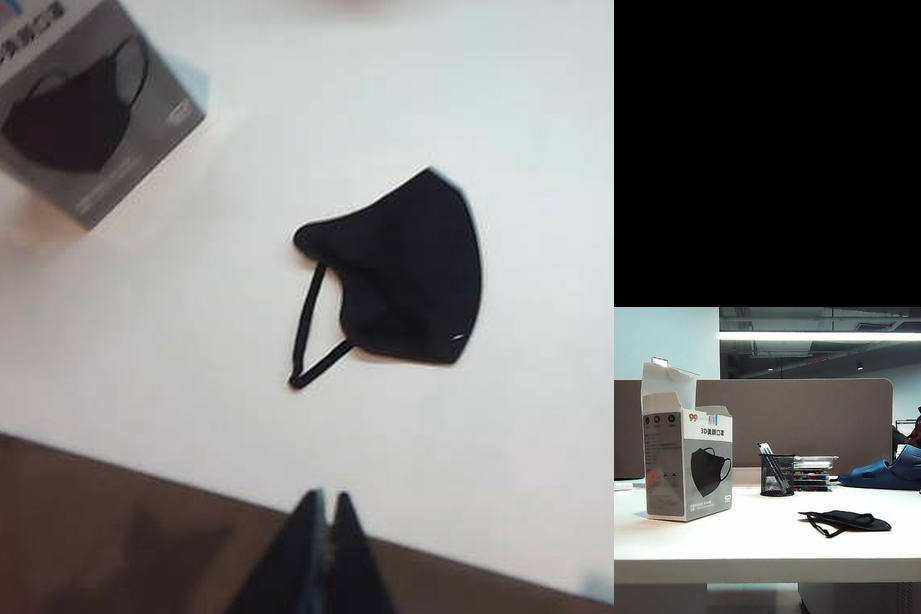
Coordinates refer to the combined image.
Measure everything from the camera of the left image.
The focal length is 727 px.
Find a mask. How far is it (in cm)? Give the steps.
Pixel: (408, 270)
Edge pixels: (307, 287), (482, 260)
Apparent size = √((482 − 307)² + (287 − 260)²) = 177 px
True size ≈ 10.6 cm
Depth = focal length × true size ÷ apparent size = 727 × 10.6 ÷ 177 = 43.5 cm
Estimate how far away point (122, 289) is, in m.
0.479
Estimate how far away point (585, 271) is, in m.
0.401
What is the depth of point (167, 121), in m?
0.517
